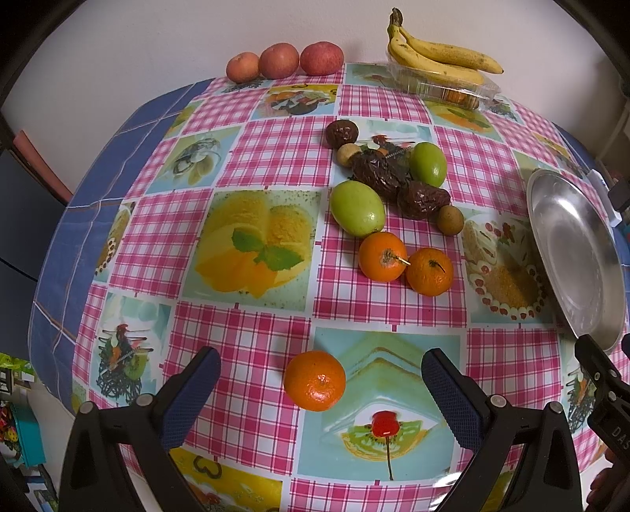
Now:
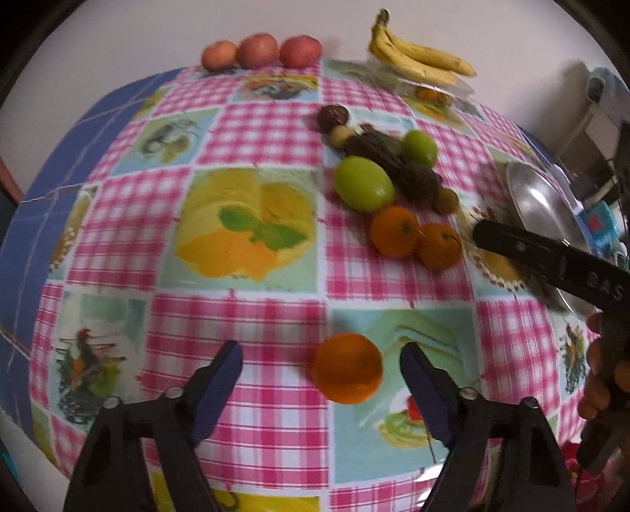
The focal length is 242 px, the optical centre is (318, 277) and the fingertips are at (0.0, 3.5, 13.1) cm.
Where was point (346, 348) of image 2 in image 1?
[310, 364]
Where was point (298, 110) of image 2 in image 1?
[312, 125]
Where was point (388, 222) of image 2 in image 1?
[372, 249]
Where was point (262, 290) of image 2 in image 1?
[260, 306]
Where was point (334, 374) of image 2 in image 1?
[297, 385]
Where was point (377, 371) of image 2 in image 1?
[339, 388]
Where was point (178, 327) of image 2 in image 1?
[194, 330]
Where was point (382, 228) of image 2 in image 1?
[367, 254]
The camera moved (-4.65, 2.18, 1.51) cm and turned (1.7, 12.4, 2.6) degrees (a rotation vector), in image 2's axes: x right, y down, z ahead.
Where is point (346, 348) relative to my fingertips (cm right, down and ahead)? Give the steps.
In image 1: (310, 364)
Lens distortion: small
Corrected for the turn = (310, 364) rotated by (-1.7, -12.4, -2.6) degrees = (260, 376)
Parallax in x = 260 − 346 = -86 px
Pixels from centre = 260 − 318 = -58 px
Depth = (focal length × move right − pixels from centre × move ahead) / parallax = (242 × (-4.65) − (-58) × 1.51) / (-86) = (-1125.3 − (-87.58)) / (-86) = -1037.72 / (-86) = 12.1 cm
Right of the camera = (x − centre x) × depth / focal length = (346 − 318) × 12.1 / 242 = 1.4 cm
Down from the camera = (y − centre y) × depth / focal length = (348 − 277) × 12.1 / 242 = 3.6 cm
From the fingertips = (right, down, depth) − fingertips = (1.4, 3.6, 12.1) − (0.0, 3.5, 13.1) = (1.4, 0.1, -1.0) cm
Between the fingers? yes
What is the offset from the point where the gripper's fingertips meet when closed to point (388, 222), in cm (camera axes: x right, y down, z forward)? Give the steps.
In image 1: (372, 249)
Lens distortion: small
Corrected for the turn = (372, 249) rotated by (-1.7, -12.4, -2.6) degrees = (318, 256)
Parallax in x = 318 − 388 = -70 px
Pixels from centre = 318 − 318 = 0 px
Depth = (focal length × move right − pixels from centre × move ahead) / parallax = (242 × (-4.65) − 0 × 1.51) / (-70) = (-1125.3 − 0) / (-70) = -1125.3 / (-70) = 16.1 cm
Right of the camera ≈ 4.8 cm
Down from the camera ≈ -3.8 cm
From the fingertips = (right, down, depth) − fingertips = (4.8, -3.8, 16.1) − (0.0, 3.5, 13.1) = (4.8, -7.3, 3.0) cm
Between the fingers? no
